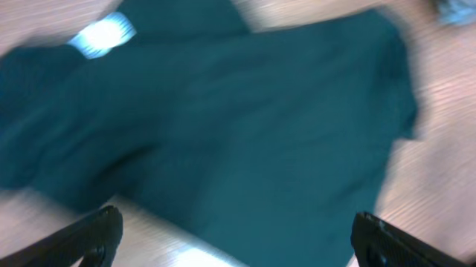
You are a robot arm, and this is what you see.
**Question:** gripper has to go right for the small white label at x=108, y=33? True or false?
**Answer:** false

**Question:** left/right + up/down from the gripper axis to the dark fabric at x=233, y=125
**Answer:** 0.008 m left, 0.061 m down

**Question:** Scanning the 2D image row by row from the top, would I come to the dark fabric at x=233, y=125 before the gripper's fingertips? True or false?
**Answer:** true

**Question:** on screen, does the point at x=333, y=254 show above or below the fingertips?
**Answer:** below

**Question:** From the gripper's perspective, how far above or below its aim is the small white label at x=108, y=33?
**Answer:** 0.055 m up

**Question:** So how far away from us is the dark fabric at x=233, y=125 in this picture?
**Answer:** 0.328 m

